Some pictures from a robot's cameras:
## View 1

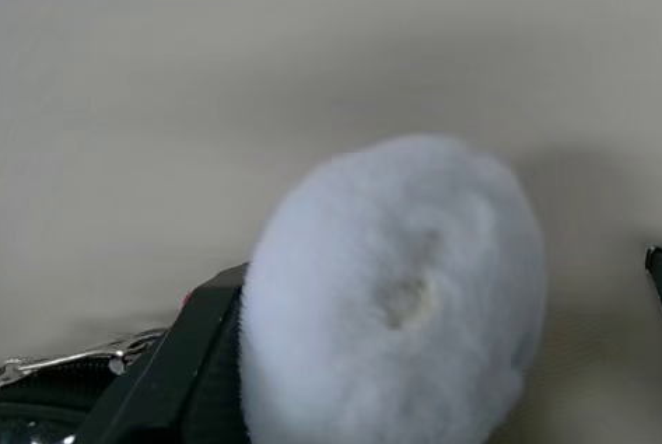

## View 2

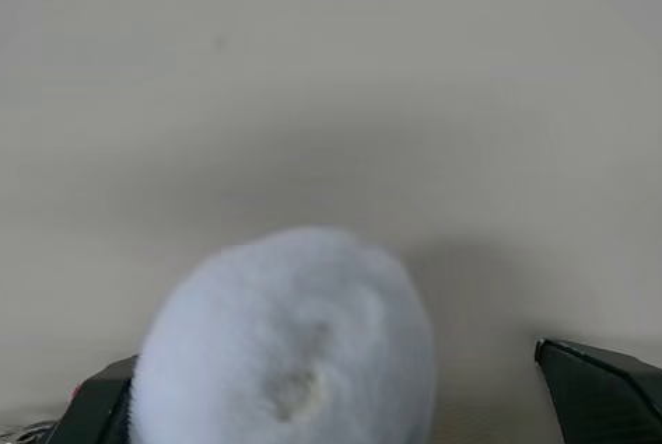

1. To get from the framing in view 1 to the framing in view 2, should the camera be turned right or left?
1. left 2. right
2.
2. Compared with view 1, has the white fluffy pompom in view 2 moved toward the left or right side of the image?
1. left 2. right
1.
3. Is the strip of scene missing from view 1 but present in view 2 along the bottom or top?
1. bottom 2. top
2.
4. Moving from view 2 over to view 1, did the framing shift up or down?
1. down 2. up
1.
